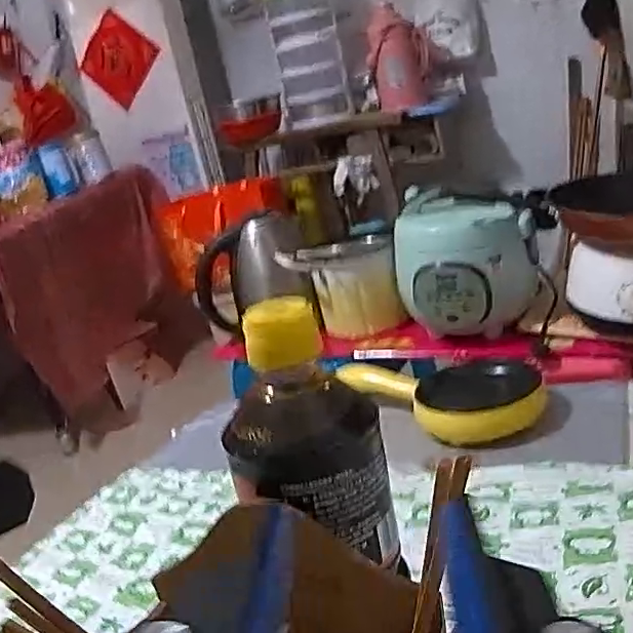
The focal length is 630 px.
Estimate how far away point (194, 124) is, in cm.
229.2
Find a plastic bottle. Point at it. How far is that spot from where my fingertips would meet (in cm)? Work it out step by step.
Where the fingertips would meet: pixel (371, 531), depth ≈ 12.9 cm
Plastic bottle: pixel (300, 438), depth ≈ 26.8 cm
Forward = object depth - fingertip depth = 26.8 - 12.9 = 13.9 cm
Right of the fingertips ≈ -3.0 cm
Down from the fingertips ≈ -0.2 cm
Total distance = sqrt(forward^2 + right^2 + down^2) = sqrt(13.9^2 + (-3.0)^2 + (-0.2)^2) = 14.2 cm
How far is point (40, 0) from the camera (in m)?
2.47
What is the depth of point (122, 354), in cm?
203.9
